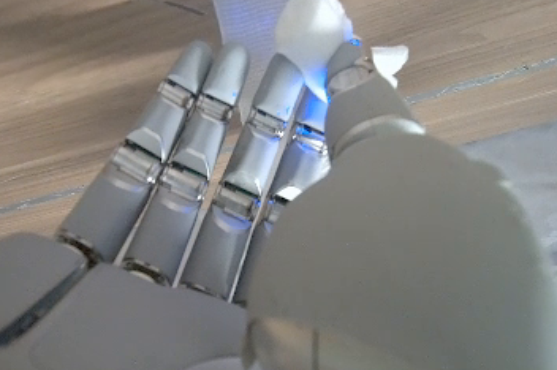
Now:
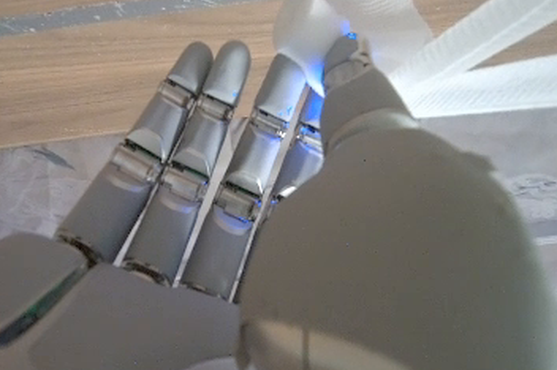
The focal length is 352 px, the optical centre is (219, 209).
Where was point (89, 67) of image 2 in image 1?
hidden
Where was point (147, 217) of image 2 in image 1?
moved
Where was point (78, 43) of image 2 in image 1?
hidden
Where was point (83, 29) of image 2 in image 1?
hidden
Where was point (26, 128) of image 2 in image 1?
hidden
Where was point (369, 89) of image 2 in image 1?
moved
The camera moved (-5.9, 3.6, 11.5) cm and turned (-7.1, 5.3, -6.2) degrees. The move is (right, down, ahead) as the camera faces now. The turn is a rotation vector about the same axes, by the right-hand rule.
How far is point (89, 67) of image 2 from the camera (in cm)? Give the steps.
Same point in image 1: hidden, so can't triangulate
Estimated depth ≈ 29.3 cm
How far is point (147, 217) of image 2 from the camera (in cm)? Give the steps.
Same point in image 1: it moved, so can't triangulate
Estimated depth ≈ 10.3 cm
